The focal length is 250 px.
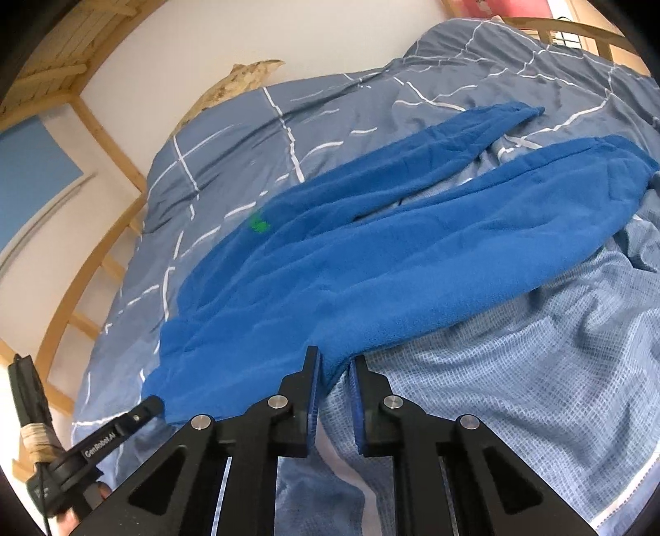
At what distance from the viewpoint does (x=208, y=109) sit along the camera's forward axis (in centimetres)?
61.0

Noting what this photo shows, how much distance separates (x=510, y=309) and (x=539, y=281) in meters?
0.03

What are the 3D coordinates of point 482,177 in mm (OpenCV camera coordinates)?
(145, -103, 201)

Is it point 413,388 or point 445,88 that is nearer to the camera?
point 413,388

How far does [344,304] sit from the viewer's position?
0.16m

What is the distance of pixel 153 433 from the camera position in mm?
181

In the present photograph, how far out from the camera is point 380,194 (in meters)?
0.25

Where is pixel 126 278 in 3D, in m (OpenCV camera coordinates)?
(-0.633, -0.016, 0.589)

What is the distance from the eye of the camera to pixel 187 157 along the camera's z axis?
0.63 meters

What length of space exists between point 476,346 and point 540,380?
0.04 m

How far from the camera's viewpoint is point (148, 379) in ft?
0.71

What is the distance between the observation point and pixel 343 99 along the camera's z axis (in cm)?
63.2

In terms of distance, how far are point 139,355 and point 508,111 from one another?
2.267ft

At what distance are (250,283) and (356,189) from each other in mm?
157

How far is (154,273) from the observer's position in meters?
0.48

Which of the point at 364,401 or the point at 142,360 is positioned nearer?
the point at 364,401

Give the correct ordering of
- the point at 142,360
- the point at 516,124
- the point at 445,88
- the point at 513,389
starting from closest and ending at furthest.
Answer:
the point at 513,389 → the point at 516,124 → the point at 142,360 → the point at 445,88
